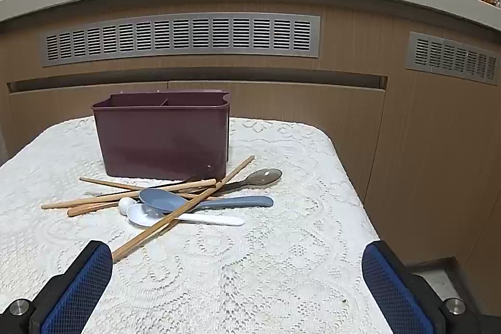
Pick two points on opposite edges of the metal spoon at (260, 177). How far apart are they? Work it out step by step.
Actual span ≈ 8.1 cm
Edge pixels: (223, 185), (281, 173)
Span in the image = √((281 − 223)² + (185 − 173)²) = 59 px
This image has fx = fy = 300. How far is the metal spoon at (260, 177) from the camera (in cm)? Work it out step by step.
Distance from the camera = focal length × actual span / span in the image = 300 × 8.1 / 59 = 41.2 cm
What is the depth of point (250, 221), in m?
0.328
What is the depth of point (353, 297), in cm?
22.3
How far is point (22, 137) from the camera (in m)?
0.632
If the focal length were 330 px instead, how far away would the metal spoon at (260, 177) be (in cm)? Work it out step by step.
Distance from the camera = focal length × actual span / span in the image = 330 × 8.1 / 59 = 45.3 cm
